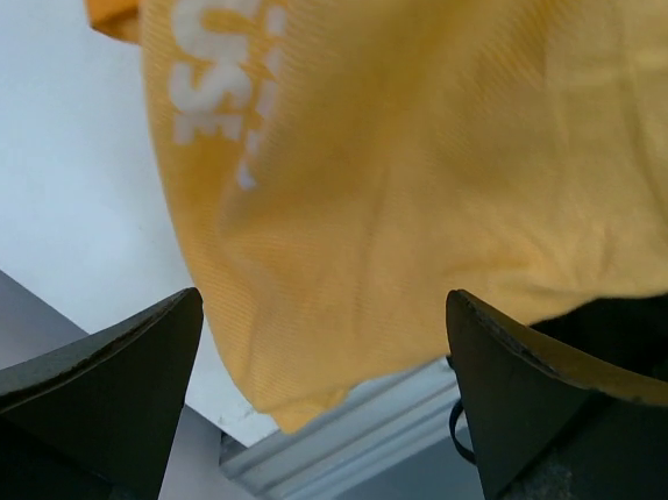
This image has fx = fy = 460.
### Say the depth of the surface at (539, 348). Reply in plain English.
Estimated at 92mm.

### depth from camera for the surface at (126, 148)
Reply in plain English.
221mm.

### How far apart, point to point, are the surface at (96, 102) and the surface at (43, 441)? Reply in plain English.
Close to 181mm.

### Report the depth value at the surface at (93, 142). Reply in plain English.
Looks like 218mm.

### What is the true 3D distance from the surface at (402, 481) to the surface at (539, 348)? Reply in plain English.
I get 329mm.

